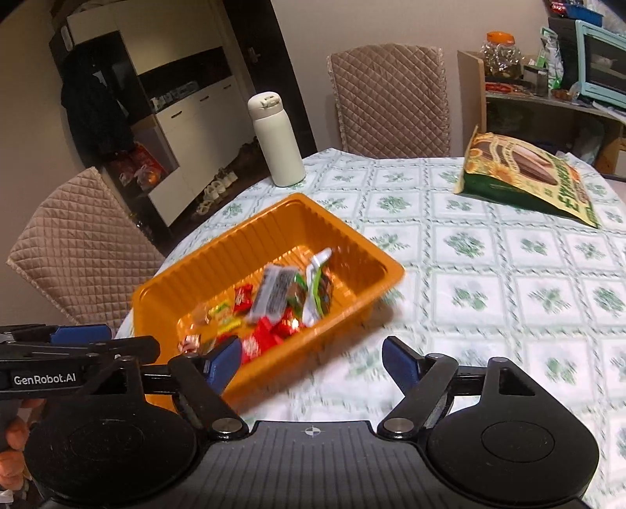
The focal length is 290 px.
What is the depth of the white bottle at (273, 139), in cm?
52.5
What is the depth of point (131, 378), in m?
0.07
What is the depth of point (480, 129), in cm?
75.9
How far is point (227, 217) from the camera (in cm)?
53.3
